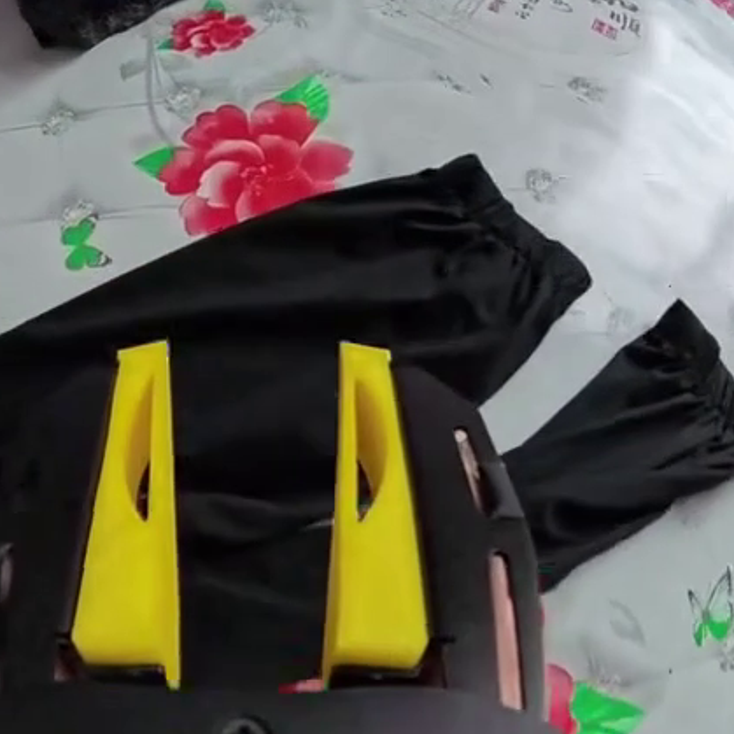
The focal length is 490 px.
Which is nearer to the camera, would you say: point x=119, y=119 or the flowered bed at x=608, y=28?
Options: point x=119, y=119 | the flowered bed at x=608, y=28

point x=119, y=119

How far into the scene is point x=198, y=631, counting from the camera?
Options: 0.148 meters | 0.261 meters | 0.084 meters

0.261 meters

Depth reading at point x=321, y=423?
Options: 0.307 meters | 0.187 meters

0.307 meters

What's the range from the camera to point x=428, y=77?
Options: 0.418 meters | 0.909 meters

0.418 meters

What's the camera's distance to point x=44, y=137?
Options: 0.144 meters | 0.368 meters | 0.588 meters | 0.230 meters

0.368 meters

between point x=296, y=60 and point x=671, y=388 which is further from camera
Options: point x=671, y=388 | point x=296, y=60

point x=296, y=60

